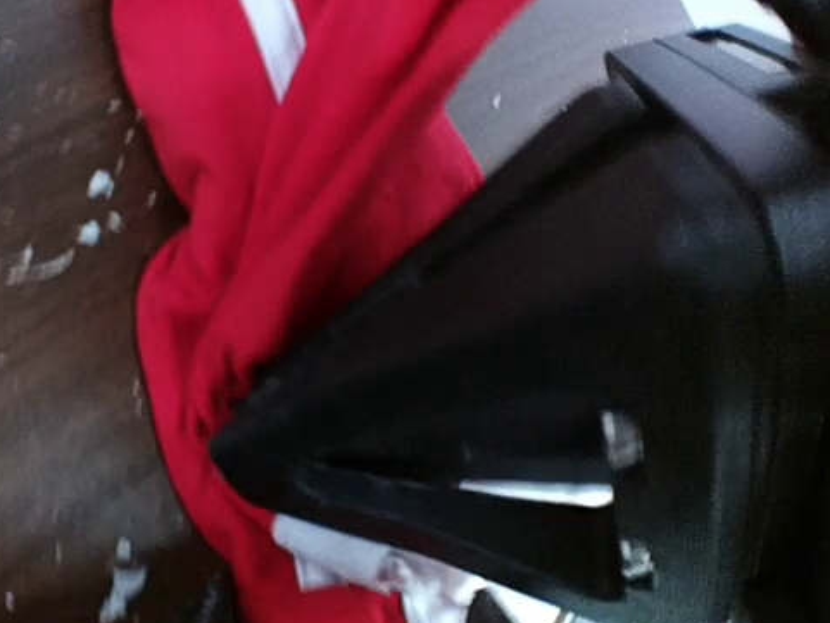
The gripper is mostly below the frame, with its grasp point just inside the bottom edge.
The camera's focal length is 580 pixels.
Need the left-right offset of the red cloth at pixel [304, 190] wrt the fingertips. Tell me briefly.
Maybe 0.7 centimeters to the left.
How much approach distance remains between the fingertips and the red cloth? Tell me briefly.
2.9 centimeters from the fingertips.
